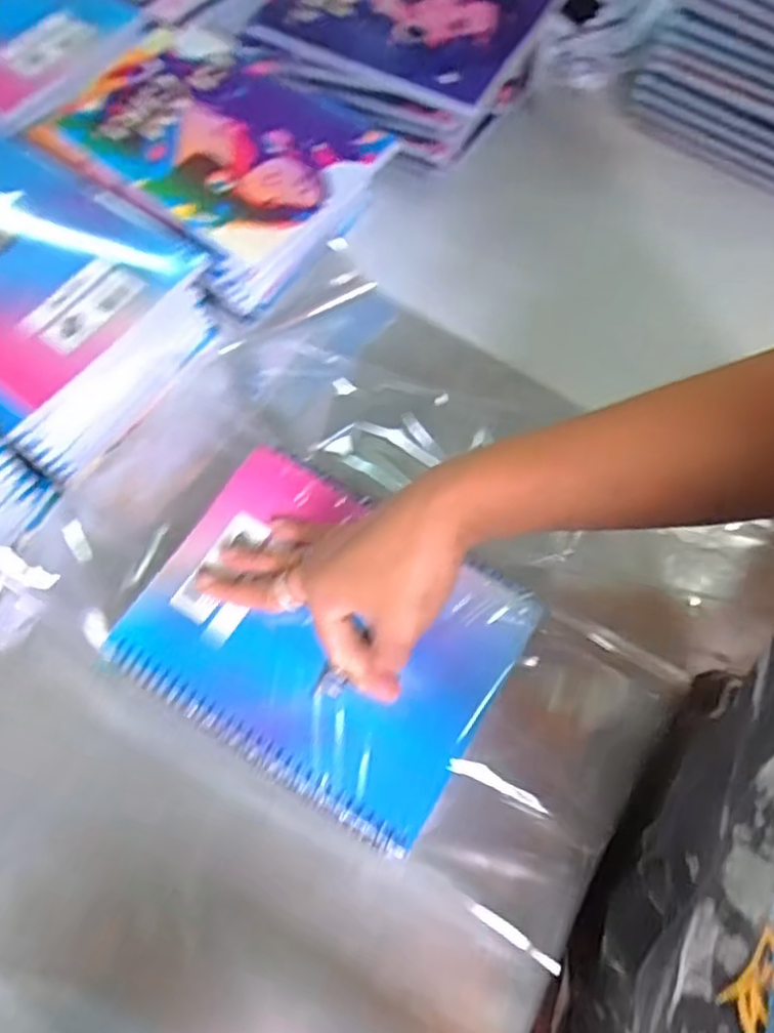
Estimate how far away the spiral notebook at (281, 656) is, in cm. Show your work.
Edge pixels: (180, 544), (472, 735)
Actual size ≈ 19.5 cm
Size in the image = sqrt((472 - 180)^2 + (735 - 544)^2) = 349 px
Focal length ≈ 710 px
Depth = focal length * actual size / size in the image = 710 * 19.5 / 349 = 39.7 cm
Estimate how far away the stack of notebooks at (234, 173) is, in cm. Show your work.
Edge pixels: (121, 56), (332, 237)
Actual size ≈ 20.8 cm
Size in the image = sqrt((332 - 121)^2 + (237 - 56)^2) = 278 px
Depth = focal length * actual size / size in the image = 710 * 20.8 / 278 = 53.1 cm
